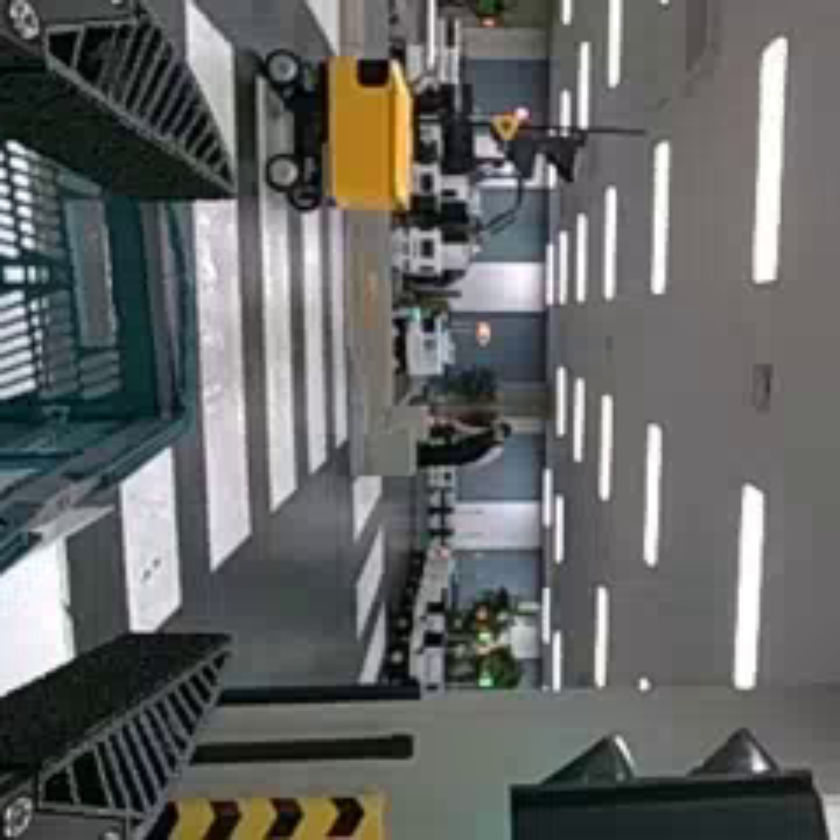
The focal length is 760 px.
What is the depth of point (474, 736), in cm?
279.2
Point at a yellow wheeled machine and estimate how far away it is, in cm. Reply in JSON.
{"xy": [344, 166], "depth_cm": 397.5}
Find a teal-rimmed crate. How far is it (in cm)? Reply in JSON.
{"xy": [40, 295], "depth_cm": 45.5}
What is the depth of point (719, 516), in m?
4.940
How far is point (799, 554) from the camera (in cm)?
374.9
